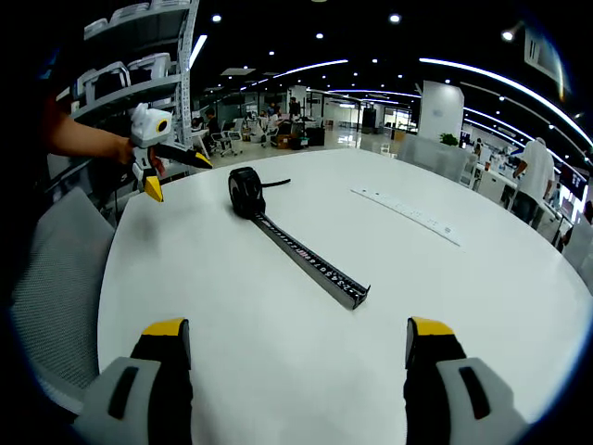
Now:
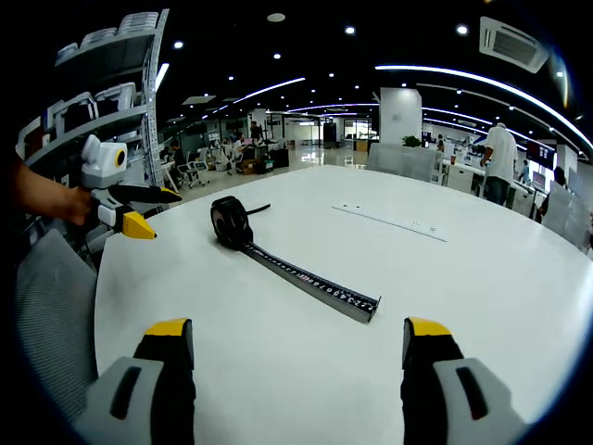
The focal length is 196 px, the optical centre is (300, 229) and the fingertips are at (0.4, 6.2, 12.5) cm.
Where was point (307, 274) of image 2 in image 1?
[306, 251]
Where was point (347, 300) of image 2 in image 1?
[337, 283]
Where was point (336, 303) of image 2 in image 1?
[326, 284]
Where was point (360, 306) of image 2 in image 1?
[348, 291]
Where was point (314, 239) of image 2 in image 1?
[325, 219]
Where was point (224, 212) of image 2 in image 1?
[239, 181]
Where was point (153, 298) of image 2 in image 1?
[162, 255]
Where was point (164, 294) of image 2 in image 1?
[172, 253]
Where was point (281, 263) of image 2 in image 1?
[284, 236]
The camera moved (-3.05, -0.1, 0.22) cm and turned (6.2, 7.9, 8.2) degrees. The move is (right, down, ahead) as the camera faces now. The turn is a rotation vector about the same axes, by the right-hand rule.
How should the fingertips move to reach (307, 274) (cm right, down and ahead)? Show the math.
In image 1: (306, 251)
Lens distortion: small
Corrected for the turn = (306, 251) rotated by (-6.2, -7.9, -8.2) degrees = (284, 274)
Parallax in x = 284 - 307 = -23 px
Pixels from centre = 284 - 300 = -16 px
Depth = (focal length × move right - pixels from centre × move ahead) / parallax = (196 × (-3.05) - (-16) × 0.22) / (-23) = (-597.8 - (-3.52)) / (-23) = -594.28 / (-23) = 25.8 cm
Right of the camera ≈ 0.9 cm
Down from the camera ≈ 6.1 cm
Offset = (right, down, depth) - fingertips = (0.9, 6.1, 25.8) - (0.4, 6.2, 12.5) = (0.5, -0.1, 13.3) cm
Between the fingers? no
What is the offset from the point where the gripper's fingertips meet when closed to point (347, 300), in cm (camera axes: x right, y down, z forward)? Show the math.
In image 1: (337, 283)
Lens distortion: small
Corrected for the turn = (337, 283) rotated by (-6.2, -7.9, -8.2) degrees = (319, 301)
Parallax in x = 319 - 347 = -28 px
Pixels from centre = 319 - 300 = 19 px
Depth = (focal length × move right - pixels from centre × move ahead) / parallax = (196 × (-3.05) - 19 × 0.22) / (-28) = (-597.8 - 4.18) / (-28) = -601.98 / (-28) = 21.5 cm
Right of the camera ≈ 5.6 cm
Down from the camera ≈ 8.4 cm
Offset = (right, down, depth) - fingertips = (5.6, 8.4, 21.5) - (0.4, 6.2, 12.5) = (5.2, 2.2, 9.0) cm
Between the fingers? no
